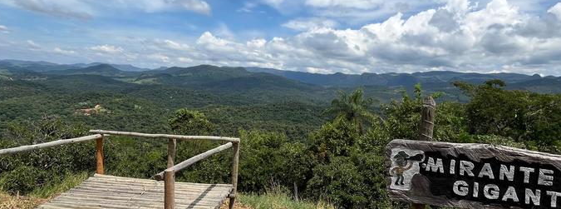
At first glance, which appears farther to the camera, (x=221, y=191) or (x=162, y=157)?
(x=162, y=157)

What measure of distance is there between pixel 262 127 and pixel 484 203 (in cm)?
6662

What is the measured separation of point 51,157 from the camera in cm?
1238

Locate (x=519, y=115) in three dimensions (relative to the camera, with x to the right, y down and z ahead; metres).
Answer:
(14.60, 0.66, 20.54)

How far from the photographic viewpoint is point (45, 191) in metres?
6.18

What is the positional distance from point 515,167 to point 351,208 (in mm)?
8790

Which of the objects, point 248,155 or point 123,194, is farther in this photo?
point 248,155

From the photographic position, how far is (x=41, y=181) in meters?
10.9

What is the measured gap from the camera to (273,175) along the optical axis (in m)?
18.2

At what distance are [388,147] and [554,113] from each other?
23.0m

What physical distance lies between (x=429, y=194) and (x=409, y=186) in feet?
0.55

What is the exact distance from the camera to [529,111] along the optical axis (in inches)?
793

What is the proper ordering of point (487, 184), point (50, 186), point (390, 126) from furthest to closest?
point (390, 126), point (50, 186), point (487, 184)

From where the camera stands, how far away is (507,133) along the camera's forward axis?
66.5 ft

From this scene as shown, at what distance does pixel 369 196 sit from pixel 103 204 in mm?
8114

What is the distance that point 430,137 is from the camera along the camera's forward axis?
2944mm

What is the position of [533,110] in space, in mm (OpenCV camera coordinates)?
(15275, 351, 20233)

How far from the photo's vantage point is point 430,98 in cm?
297

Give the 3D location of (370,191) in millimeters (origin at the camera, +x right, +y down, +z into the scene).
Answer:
(2893, 2772, 11017)

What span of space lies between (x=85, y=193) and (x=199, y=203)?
1800 mm

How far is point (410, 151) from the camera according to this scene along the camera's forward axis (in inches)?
112

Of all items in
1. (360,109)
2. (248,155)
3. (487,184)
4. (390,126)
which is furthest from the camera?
(360,109)

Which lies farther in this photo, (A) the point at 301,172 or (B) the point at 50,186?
(A) the point at 301,172
